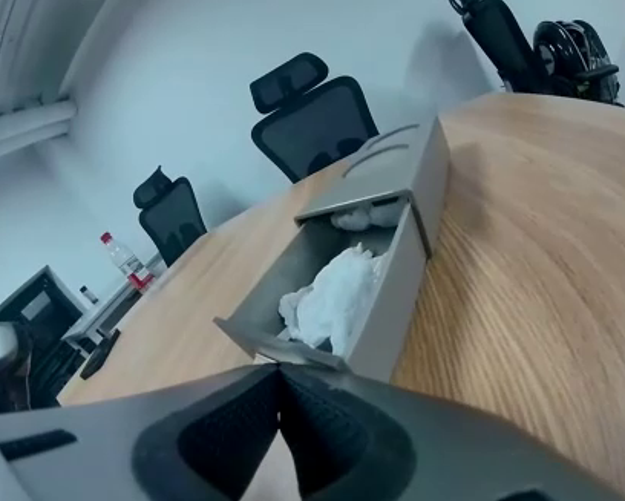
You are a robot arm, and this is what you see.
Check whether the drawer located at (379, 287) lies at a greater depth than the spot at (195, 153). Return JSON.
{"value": false}

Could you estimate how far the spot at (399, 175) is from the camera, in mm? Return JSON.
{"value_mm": 184}

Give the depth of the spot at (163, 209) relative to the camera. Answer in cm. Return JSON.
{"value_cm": 129.3}

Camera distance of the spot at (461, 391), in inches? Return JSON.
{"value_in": 4.0}

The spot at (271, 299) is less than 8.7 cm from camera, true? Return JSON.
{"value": false}

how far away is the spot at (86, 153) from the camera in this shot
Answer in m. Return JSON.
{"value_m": 1.552}

